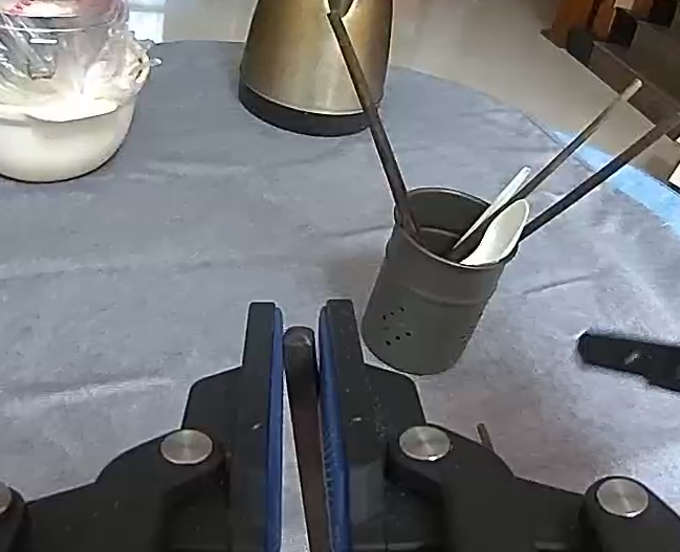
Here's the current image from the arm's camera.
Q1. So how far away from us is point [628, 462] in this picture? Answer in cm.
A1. 39.2 centimetres.

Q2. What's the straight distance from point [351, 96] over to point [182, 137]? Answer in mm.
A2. 173 millimetres.

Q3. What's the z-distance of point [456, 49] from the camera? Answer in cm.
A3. 271.4 centimetres.

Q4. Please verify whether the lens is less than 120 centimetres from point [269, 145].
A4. Yes.

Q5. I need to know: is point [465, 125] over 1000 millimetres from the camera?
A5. No.

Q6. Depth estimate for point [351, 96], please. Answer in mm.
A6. 622 millimetres.

